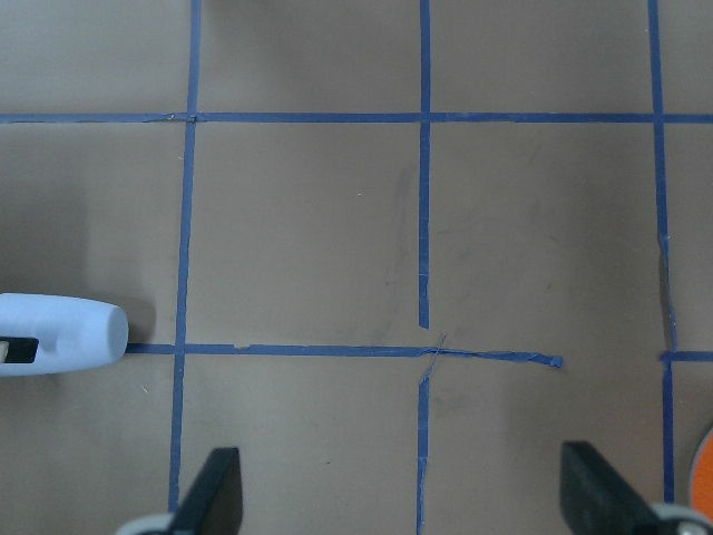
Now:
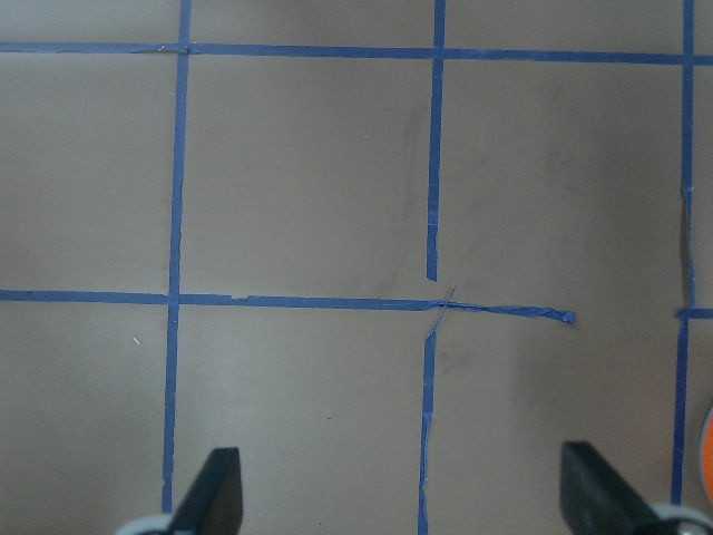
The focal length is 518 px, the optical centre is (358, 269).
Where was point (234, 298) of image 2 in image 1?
[237, 347]
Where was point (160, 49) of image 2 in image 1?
[170, 118]
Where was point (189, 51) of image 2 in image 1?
[196, 120]
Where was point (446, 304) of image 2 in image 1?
[438, 351]
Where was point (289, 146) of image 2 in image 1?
[288, 204]
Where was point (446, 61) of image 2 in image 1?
[432, 124]
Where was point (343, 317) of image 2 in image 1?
[340, 364]
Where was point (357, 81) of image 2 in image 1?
[350, 144]
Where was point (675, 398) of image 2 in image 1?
[663, 439]
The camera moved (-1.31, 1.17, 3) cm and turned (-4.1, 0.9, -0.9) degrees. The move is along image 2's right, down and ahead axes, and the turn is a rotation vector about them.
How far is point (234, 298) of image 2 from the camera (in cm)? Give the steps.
Match in image 1: (237, 347)
Lens distortion: small
With the camera's turn undone = (237, 347) rotated by (4.1, -0.9, 0.9) degrees = (228, 308)
Disparity in y = 308 − 298 = 10 px
Pixels from centre = 308 − 269 = 39 px
Depth = (focal length × move down − pixels from centre × move ahead) ÷ disparity = (518 × 1.17 − 39 × 3) ÷ 10 = (606.06 − 117) ÷ 10 = 489.06 ÷ 10 = 48.9 cm
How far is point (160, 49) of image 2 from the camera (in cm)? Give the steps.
Match in image 1: (170, 118)
Lens distortion: small
With the camera's turn undone = (170, 118) rotated by (4.1, -0.9, 0.9) degrees = (159, 73)
Disparity in y = 73 − 49 = 24 px
Pixels from centre = 73 − 269 = -196 px
Depth = (focal length × move down − pixels from centre × move ahead) ÷ disparity = (518 × 1.17 − (-196) × 3) ÷ 24 = (606.06 − (-588)) ÷ 24 = 1194.06 ÷ 24 = 49.8 cm
